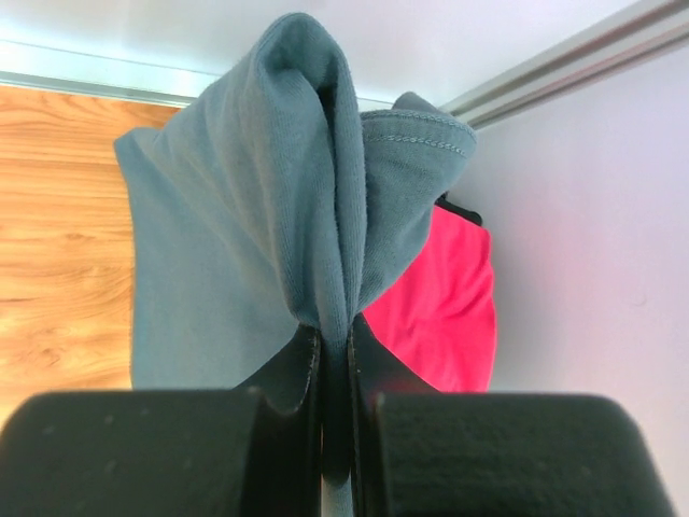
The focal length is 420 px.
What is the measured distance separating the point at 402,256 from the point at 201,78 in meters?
0.268

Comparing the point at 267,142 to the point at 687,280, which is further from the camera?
the point at 687,280

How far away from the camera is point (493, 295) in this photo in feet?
1.371

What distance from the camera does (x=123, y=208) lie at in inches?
12.01

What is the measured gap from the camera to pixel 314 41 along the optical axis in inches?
4.59

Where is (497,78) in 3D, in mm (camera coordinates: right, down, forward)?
(144, -162, 376)

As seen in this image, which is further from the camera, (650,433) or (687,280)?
(650,433)

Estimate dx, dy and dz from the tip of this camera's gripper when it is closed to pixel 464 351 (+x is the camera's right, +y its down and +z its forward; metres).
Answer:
(0.107, 0.061, 0.206)

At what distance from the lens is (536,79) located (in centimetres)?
34.8

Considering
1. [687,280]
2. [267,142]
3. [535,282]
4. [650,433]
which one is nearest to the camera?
[267,142]

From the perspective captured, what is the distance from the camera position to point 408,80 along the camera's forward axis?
0.377 meters

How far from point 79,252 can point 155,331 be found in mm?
82

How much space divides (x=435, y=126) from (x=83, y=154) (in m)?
0.268

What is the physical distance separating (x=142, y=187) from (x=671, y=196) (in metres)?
0.357

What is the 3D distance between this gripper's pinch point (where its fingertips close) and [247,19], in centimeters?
22.3

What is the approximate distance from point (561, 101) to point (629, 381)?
0.749 feet

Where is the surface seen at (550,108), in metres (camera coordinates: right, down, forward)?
(0.182, -0.128, 0.357)

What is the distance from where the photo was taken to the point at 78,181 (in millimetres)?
292

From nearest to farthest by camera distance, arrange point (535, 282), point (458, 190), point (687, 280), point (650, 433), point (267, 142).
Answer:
point (267, 142)
point (687, 280)
point (650, 433)
point (535, 282)
point (458, 190)

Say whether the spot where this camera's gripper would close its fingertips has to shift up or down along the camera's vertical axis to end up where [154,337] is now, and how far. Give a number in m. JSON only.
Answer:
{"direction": "down", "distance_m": 0.034}

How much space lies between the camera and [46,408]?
0.033 metres

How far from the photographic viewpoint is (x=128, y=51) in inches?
11.66

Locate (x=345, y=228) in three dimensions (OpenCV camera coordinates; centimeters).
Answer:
(0.1, -0.8, 11.7)

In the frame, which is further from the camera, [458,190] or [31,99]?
[458,190]

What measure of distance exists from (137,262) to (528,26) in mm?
328

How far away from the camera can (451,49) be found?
0.325 meters

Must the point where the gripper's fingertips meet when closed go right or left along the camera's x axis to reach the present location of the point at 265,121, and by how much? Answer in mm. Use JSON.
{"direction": "left", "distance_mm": 20}
